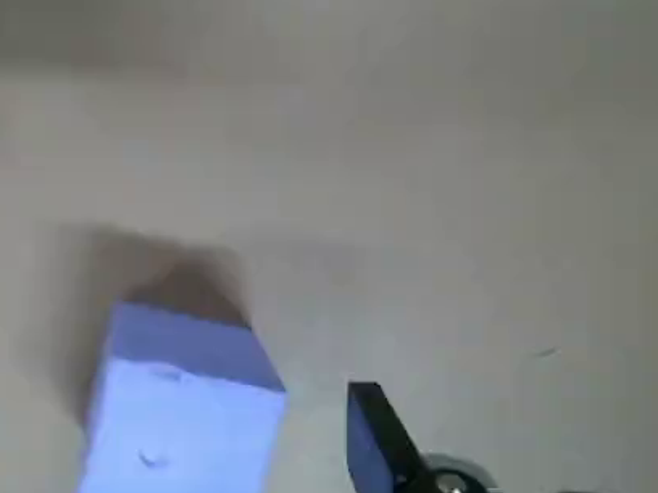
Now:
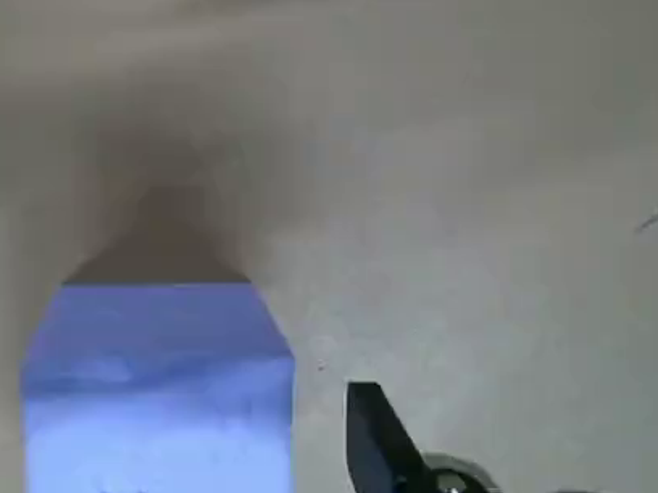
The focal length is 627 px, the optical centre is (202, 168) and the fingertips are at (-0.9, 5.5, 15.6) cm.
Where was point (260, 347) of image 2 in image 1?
[260, 380]
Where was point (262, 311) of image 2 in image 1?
[261, 354]
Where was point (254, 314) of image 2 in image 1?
[255, 355]
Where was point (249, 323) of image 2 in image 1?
[251, 360]
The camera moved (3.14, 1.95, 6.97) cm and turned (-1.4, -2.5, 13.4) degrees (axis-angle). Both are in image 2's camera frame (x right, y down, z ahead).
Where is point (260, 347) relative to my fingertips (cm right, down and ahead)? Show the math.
In image 1: (260, 380)
Lens distortion: small
Without the rotation = (260, 380) rotated by (1.4, 2.5, -13.4) degrees = (333, 342)
Parallax in x = 333 - 260 = 73 px
Pixels from centre = 333 - 202 = 131 px
Depth = (focal length * move right - pixels from centre * move ahead) / parallax = (627 * 3.14 - 131 * 6.97) / 73 = (1968.78 - 913.07) / 73 = 1055.71 / 73 = 14.5 cm
Right of the camera = (x - centre x) * depth / focal length = (260 - 202) * 14.5 / 627 = 1.3 cm
Down from the camera = (y - centre y) * depth / focal length = (347 - 168) * 14.5 / 627 = 4.1 cm
Offset = (right, down, depth) - fingertips = (1.3, 4.1, 14.5) - (-0.9, 5.5, 15.6) = (2.2, -1.4, -1.1) cm
If I closed now, would that point be between the fingertips? maybe
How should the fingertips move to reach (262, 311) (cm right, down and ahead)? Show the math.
In image 1: (261, 354)
Lens distortion: small
Without the rotation = (261, 354) rotated by (1.4, 2.5, -13.4) degrees = (328, 317)
Parallax in x = 328 - 262 = 66 px
Pixels from centre = 328 - 202 = 126 px
Depth = (focal length * move right - pixels from centre * move ahead) / parallax = (627 * 3.14 - 126 * 6.97) / 66 = (1968.78 - 878.22) / 66 = 1090.56 / 66 = 16.5 cm
Right of the camera = (x - centre x) * depth / focal length = (262 - 202) * 16.5 / 627 = 1.6 cm
Down from the camera = (y - centre y) * depth / focal length = (311 - 168) * 16.5 / 627 = 3.8 cm
Offset = (right, down, depth) - fingertips = (1.6, 3.8, 16.5) - (-0.9, 5.5, 15.6) = (2.5, -1.7, 0.9) cm
If I closed now, would that point be between the fingertips? maybe
